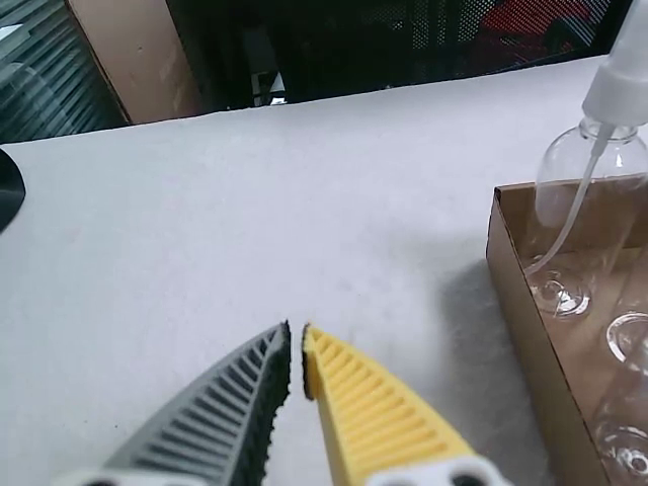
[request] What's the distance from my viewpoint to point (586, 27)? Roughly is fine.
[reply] Roughly 57 centimeters from the viewpoint.
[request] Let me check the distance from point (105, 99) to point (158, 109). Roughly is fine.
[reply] Somewhere around 12 centimeters.
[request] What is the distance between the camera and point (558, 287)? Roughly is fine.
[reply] Point (558, 287) sits about 25 centimeters away.
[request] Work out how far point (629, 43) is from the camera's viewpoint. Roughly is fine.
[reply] It's 15 centimeters away.
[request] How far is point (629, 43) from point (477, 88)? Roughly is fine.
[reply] 28 centimeters
